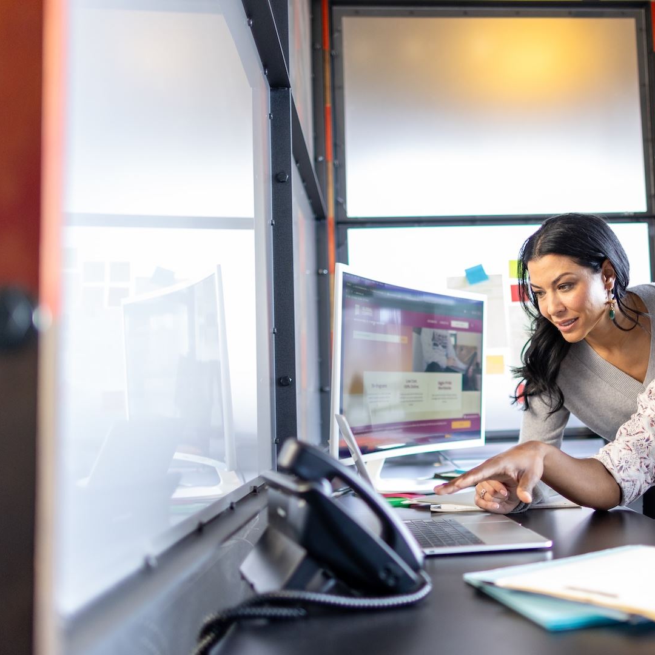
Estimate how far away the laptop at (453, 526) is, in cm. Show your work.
Endpoints: (334, 417), (550, 547)
Actual span: about 33.8 cm
Span in the image = sqrt((550 - 334)^2 + (547 - 417)^2) = 252 px
Focal length: about 750 px
Depth = focal length * actual span / span in the image = 750 * 33.8 / 252 = 100.6 cm
